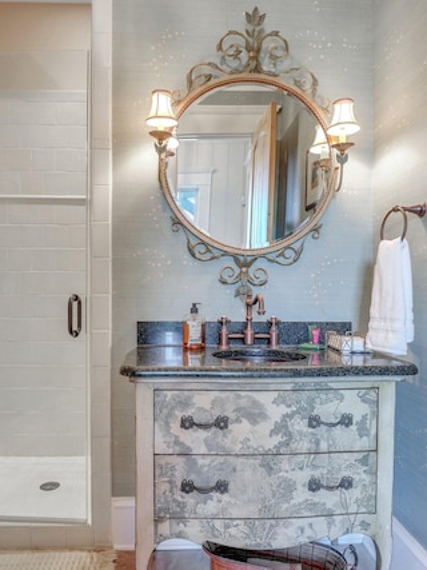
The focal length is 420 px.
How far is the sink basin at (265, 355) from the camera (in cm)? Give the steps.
Endpoints: (213, 353), (306, 356)
Actual span: about 39.2 cm
Span in pixels = sqrt((306 - 213)^2 + (356 - 353)^2) = 93 px
Distance from the camera = focal length * actual span / span in pixels = 420 * 39.2 / 93 = 177.0 cm
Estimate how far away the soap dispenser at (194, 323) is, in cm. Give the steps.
Endpoints: (193, 302), (193, 350)
Actual span: about 20.3 cm
Span in pixels = 350 - 302 = 48 px
Distance from the camera = focal length * actual span / span in pixels = 420 * 20.3 / 48 = 177.6 cm
